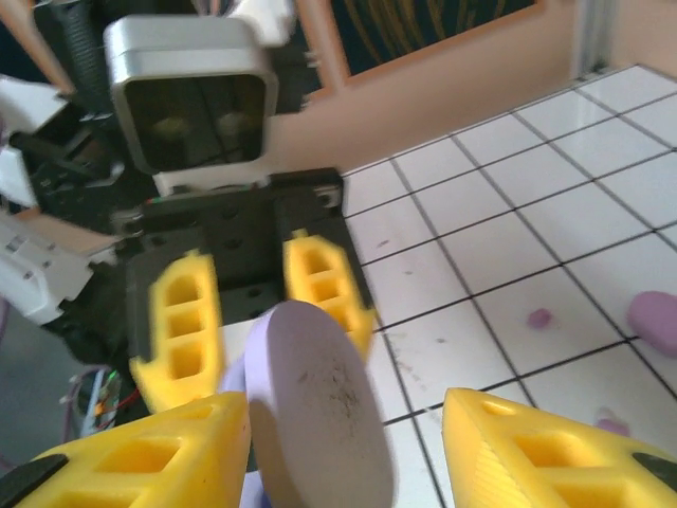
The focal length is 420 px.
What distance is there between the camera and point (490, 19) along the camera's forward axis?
0.64m

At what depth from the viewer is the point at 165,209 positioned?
6.09 inches

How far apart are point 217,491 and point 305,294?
0.08 m

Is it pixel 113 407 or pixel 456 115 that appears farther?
pixel 456 115

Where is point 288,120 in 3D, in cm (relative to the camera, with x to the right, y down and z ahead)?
(-8.0, -22.2, 67.2)

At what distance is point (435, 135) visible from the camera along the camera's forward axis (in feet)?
2.20

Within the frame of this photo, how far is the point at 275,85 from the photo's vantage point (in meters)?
0.12

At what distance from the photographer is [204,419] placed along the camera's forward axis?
0.251ft

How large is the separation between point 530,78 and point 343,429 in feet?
2.54

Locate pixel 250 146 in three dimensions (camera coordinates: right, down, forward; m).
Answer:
(-0.029, -0.037, 0.137)

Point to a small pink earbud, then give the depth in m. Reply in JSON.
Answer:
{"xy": [540, 315], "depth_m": 0.396}

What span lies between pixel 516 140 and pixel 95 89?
0.56 m

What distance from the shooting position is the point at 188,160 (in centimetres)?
13.5

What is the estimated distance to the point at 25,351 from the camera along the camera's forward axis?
22.93 inches

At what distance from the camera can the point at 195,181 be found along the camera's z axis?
16.4 cm

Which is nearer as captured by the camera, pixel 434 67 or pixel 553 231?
pixel 553 231

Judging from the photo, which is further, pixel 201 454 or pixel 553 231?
pixel 553 231

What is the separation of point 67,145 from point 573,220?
483 millimetres
